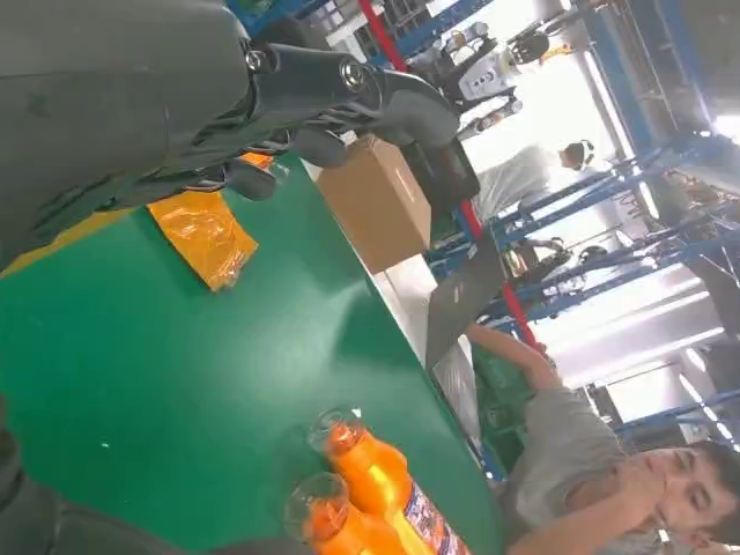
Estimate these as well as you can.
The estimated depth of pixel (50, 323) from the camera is 0.31 m.
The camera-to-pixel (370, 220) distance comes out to 0.93 m.
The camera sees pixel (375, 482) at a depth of 0.51 m.
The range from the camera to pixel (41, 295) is 0.31 m.
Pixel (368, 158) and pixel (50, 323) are 0.66 m apart.
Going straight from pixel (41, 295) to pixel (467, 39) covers 3.79 m.
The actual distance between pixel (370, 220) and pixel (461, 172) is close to 1.13 m.
